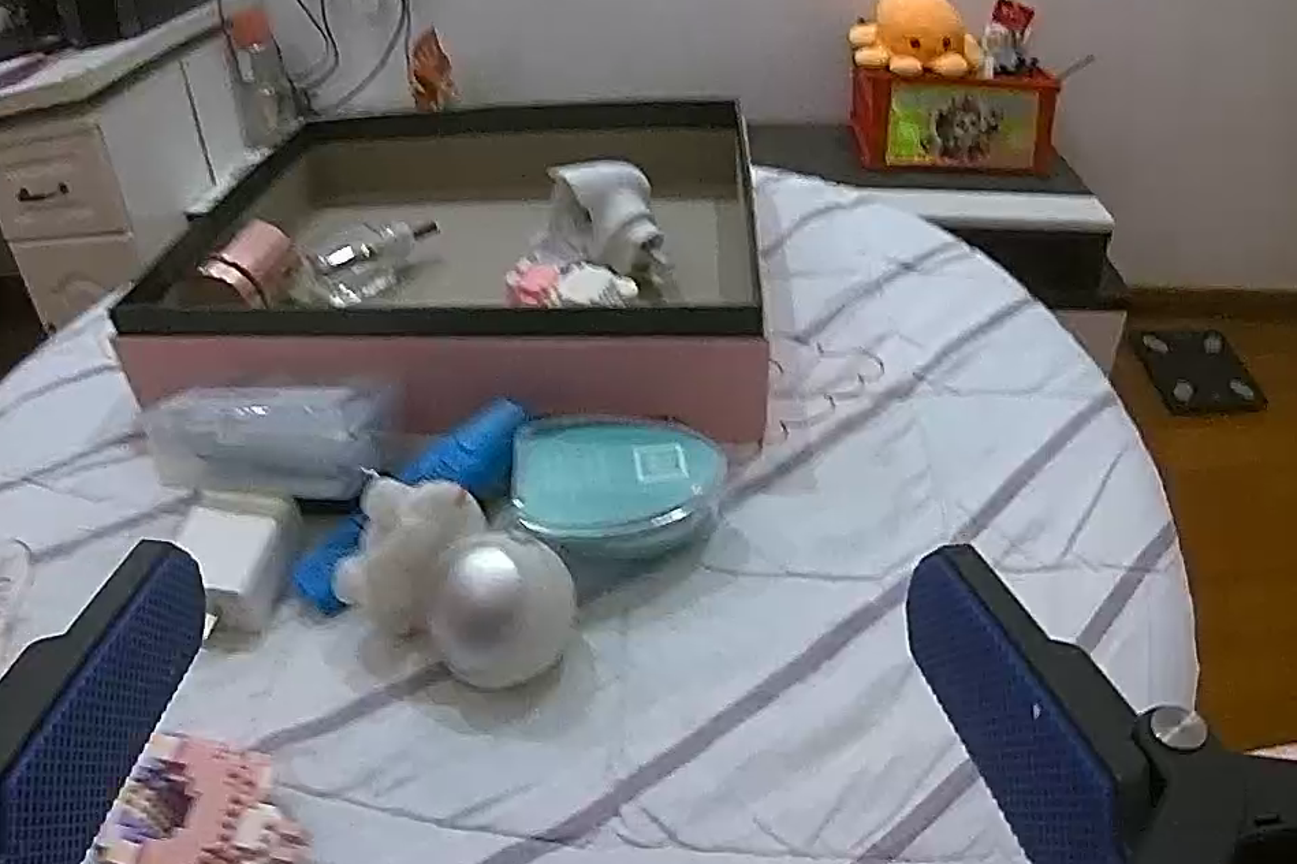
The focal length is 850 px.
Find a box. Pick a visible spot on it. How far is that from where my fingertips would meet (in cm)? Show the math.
Where the fingertips would meet: pixel (557, 547), depth: about 12.9 cm
Box: pixel (690, 360), depth: about 30.0 cm
Forward = object depth - fingertip depth = 30.0 - 12.9 = 17.1 cm
Right of the fingertips: about 4.9 cm
Down from the fingertips: about -2.0 cm
Distance = sqrt(forward^2 + right^2 + down^2) = sqrt(17.1^2 + 4.9^2 + (-2.0)^2) = 17.9 cm
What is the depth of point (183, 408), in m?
0.290
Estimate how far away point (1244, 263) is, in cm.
138.1
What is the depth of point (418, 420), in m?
0.335
